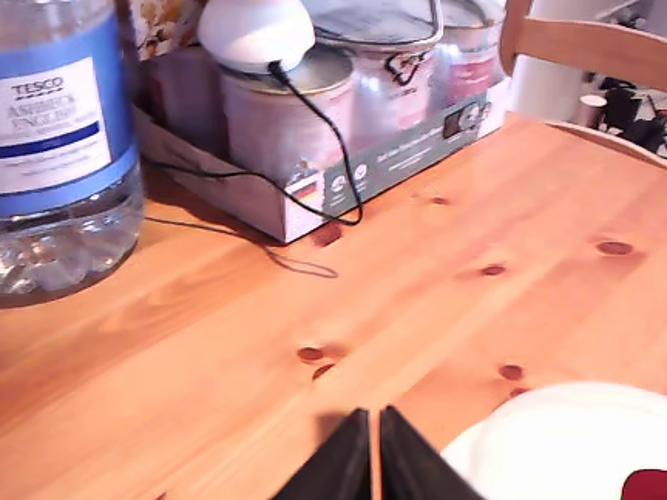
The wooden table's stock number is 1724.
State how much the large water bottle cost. Can't tell from the photo
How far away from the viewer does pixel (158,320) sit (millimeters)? 477
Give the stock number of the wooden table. 1724
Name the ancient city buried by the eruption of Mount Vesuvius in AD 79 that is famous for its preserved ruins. Pompeii
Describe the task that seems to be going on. A gripper is reaching over a wooden table near a white plate with a dark red item on it, perhaps to pick that item up.
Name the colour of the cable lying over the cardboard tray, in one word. Black
